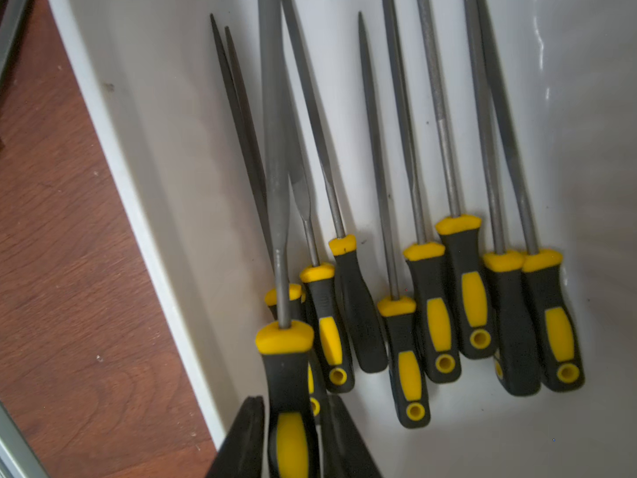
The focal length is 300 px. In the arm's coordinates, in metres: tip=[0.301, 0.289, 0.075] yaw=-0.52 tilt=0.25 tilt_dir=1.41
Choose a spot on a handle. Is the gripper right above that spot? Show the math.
Handle: at (562, 367)
Where the gripper would land: (299, 417)
Gap right in the picture ≈ 0.110 m
Gap up in the picture ≈ -0.004 m
Picture right, in the arm's axes = (cos(yaw), sin(yaw)) = (cos(-0.52), sin(-0.52)) = (0.868, -0.497)
Picture up, in the arm's axes = (-sin(yaw), cos(yaw)) = (0.497, 0.868)
Move = gap right × picture right + gap up × picture up = 0.110 × (0.868, -0.497) + (-0.004) × (0.497, 0.868) = (0.093, -0.058) m
Target = tip + move = (0.301, 0.289) + (0.093, -0.058) = (0.394, 0.231) m
Length of the move = √(0.093² + (-0.058)²) = 0.110 m
Lined up (within 0.02 m)? 0.110 ≥ 0.02, so no
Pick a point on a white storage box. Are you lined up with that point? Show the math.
White storage box: at (618, 59)
Where the gripper would land: (299, 417)
Gap right in the picture ≈ 0.102 m
Gap up in the picture ≈ 0.106 m
Picture right, in the arm's axes = (cos(yaw), sin(yaw)) = (cos(-0.52), sin(-0.52)) = (0.868, -0.497)
Picture up, in the arm's axes = (-sin(yaw), cos(yaw)) = (0.497, 0.868)
Move = gap right × picture right + gap up × picture up = 0.102 × (0.868, -0.497) + 0.106 × (0.497, 0.868) = (0.141, 0.041) m
Target = tip + move = (0.301, 0.289) + (0.141, 0.041) = (0.442, 0.330) m
Length of the move = √(0.141² + 0.041²) = 0.147 m
Lined up (within 0.02 m)? 0.147 ≥ 0.02, so no
